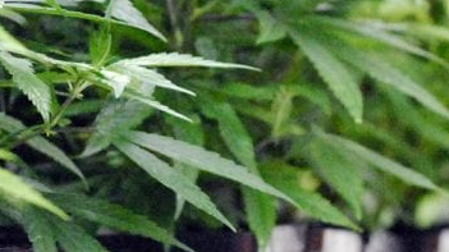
What would the light green leaf at (202, 160) measure tip to tip? Answer: 0.084 m.
